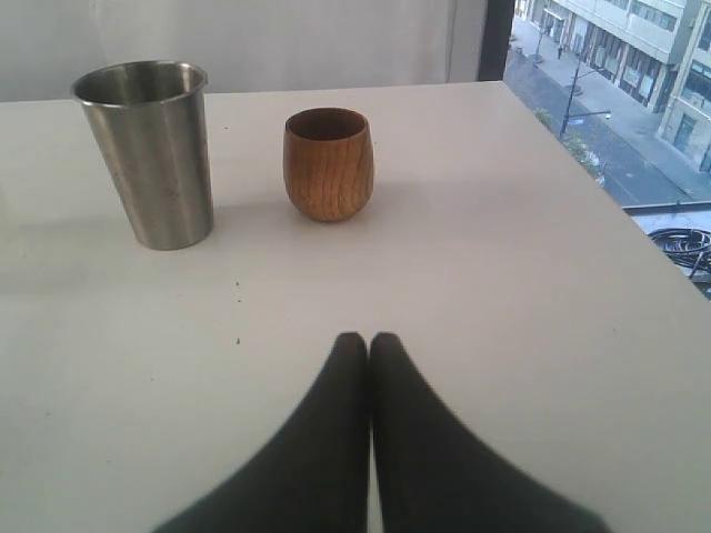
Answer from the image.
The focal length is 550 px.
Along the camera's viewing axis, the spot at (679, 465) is 295mm out.
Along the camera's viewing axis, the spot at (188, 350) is 359mm out.
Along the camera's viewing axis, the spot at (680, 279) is 424mm out.
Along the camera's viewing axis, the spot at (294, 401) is 326mm out.
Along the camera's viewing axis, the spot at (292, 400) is 326mm out.
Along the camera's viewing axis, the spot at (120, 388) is 333mm out.
